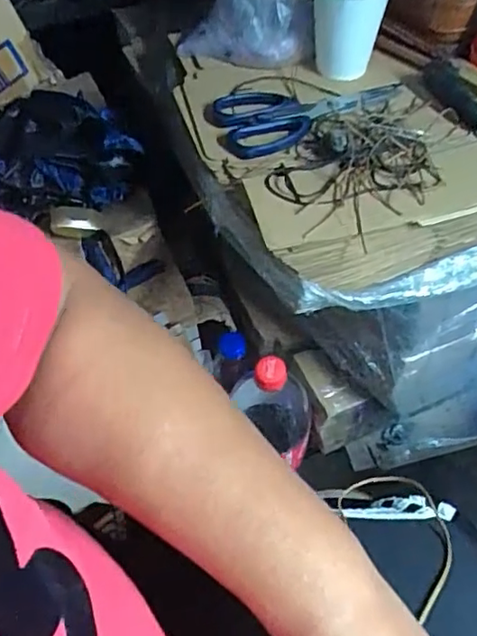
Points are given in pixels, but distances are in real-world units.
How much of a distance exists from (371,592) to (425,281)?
0.27 metres

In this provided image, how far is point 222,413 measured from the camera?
0.907ft

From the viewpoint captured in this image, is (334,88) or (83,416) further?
(334,88)

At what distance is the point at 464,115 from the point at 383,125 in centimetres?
7.2

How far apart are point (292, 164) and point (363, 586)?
1.094ft

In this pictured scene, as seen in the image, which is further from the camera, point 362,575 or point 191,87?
point 191,87

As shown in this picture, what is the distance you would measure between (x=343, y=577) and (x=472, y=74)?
1.518 feet

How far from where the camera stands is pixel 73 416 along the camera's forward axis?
25.8 cm

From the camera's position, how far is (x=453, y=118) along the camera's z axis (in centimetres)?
49.9

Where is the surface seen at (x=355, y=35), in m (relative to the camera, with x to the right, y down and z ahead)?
(0.113, -0.272, 0.544)

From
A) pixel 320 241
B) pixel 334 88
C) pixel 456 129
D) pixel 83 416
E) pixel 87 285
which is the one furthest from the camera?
pixel 334 88

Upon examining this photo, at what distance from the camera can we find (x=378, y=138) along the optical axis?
0.49m

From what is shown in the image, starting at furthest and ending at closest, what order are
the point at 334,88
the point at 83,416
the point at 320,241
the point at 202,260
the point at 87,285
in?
the point at 202,260 → the point at 334,88 → the point at 320,241 → the point at 87,285 → the point at 83,416

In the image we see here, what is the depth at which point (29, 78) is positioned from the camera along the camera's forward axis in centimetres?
47.7

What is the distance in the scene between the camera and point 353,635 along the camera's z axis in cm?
24.3

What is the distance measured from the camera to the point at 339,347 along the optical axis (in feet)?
2.05

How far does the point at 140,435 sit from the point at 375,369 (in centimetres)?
38.6

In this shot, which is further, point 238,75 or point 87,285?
point 238,75

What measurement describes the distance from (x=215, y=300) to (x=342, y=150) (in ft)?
0.94

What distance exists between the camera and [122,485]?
26.3 centimetres

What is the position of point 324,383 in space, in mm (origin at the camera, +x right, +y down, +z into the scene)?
(97, 74, 660)

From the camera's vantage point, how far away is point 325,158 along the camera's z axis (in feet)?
1.57

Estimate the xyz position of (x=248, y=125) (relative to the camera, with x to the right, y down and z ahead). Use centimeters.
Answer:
(0.9, -17.1, 50.7)
